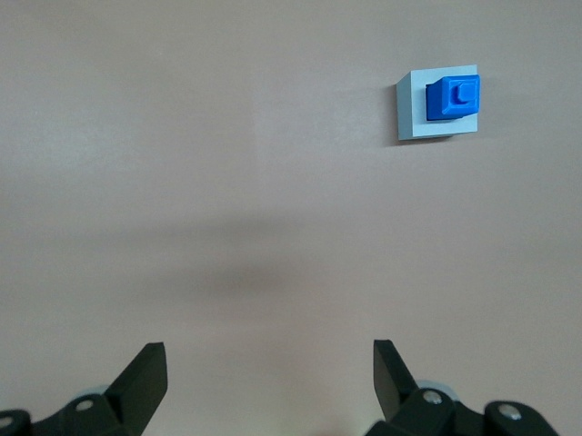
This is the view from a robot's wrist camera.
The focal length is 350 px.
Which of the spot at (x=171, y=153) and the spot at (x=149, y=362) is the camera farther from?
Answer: The spot at (x=171, y=153)
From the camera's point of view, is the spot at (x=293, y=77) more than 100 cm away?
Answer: No
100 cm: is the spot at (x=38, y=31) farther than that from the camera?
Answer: No
